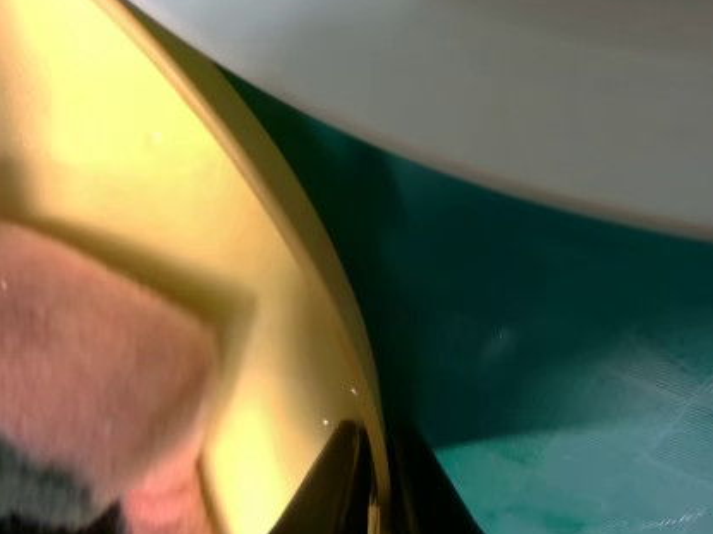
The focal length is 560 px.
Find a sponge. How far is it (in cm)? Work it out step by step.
Position in the image: (35, 366)
Endpoints: (12, 515), (55, 240)
Apparent size = √((55 - 12)² + (515 - 240)²) = 278 px
Actual size ≈ 4.7 cm
Depth = focal length × actual size / apparent size = 560 × 4.7 / 278 = 9.5 cm
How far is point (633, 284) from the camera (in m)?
0.07
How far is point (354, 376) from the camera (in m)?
0.09
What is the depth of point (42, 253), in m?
0.10
